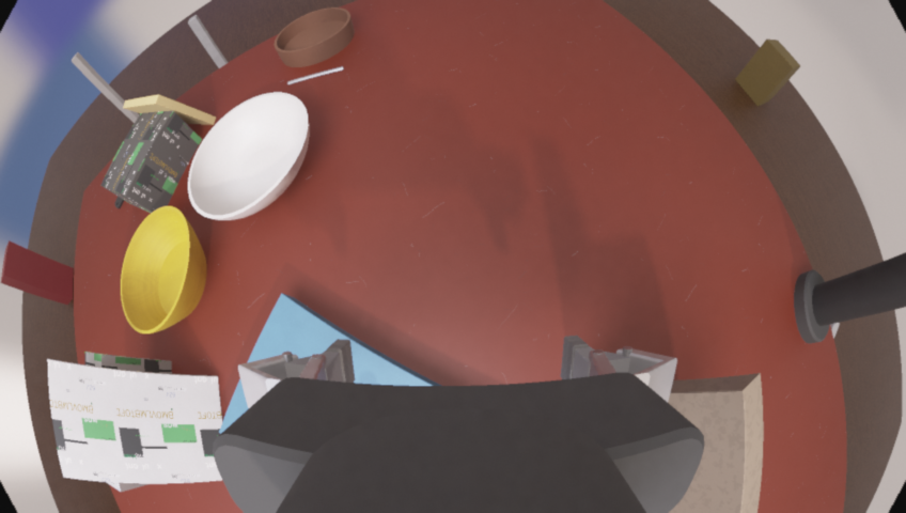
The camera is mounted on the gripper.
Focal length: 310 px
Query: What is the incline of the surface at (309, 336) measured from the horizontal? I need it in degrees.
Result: 0
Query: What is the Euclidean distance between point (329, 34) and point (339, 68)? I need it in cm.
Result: 9
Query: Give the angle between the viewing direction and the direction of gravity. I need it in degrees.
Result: 17
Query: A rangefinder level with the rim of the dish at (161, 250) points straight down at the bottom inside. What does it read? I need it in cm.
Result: 4
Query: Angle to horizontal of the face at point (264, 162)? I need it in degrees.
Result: 0
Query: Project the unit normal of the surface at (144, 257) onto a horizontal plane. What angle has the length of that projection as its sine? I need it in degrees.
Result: 65
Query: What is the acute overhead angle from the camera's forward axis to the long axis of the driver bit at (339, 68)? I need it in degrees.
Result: 84
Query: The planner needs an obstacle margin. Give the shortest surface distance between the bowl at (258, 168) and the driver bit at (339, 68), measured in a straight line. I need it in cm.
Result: 7
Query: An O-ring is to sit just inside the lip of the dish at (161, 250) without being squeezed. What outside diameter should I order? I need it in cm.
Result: 11
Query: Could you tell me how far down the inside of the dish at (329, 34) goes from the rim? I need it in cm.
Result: 2
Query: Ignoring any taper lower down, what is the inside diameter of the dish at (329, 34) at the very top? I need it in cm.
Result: 10
